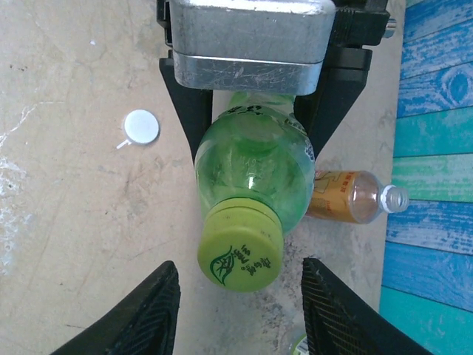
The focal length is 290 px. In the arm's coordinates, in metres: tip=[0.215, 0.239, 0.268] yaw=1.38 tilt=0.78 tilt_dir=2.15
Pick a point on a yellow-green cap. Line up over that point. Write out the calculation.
Yellow-green cap: pixel (240, 248)
Spot straight below the gripper: (238, 273)
Error right in the picture: about -0.002 m
Error up in the picture: about 0.010 m
Picture right, in the arm's axes = (cos(yaw), sin(yaw)) = (cos(1.38), sin(1.38)) = (0.190, 0.982)
Picture up, in the arm's axes = (-sin(yaw), cos(yaw)) = (-0.982, 0.190)
Move = error right * picture right + error up * picture up = -0.002 * (0.190, 0.982) + 0.010 * (-0.982, 0.190) = (-0.010, 0.000) m
New position = tip + move = (0.215, 0.239) + (-0.010, 0.000) = (0.205, 0.239) m
Distance to move = sqrt((-0.010)^2 + 0.000^2) = 0.010 m
Lined up already (within 0.02 m)? 0.010 < 0.02, so yes
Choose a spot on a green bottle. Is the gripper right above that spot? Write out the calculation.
Green bottle: pixel (255, 166)
Spot straight below the gripper: (238, 273)
Error right in the picture: about 0.017 m
Error up in the picture: about 0.037 m
Picture right, in the arm's axes = (cos(yaw), sin(yaw)) = (cos(1.38), sin(1.38)) = (0.190, 0.982)
Picture up, in the arm's axes = (-sin(yaw), cos(yaw)) = (-0.982, 0.190)
Move = error right * picture right + error up * picture up = 0.017 * (0.190, 0.982) + 0.037 * (-0.982, 0.190) = (-0.033, 0.024) m
New position = tip + move = (0.215, 0.239) + (-0.033, 0.024) = (0.182, 0.263) m
Distance to move = sqrt((-0.033)^2 + 0.024^2) = 0.041 m
Lined up (within 0.02 m)? 0.041 >= 0.02, so no
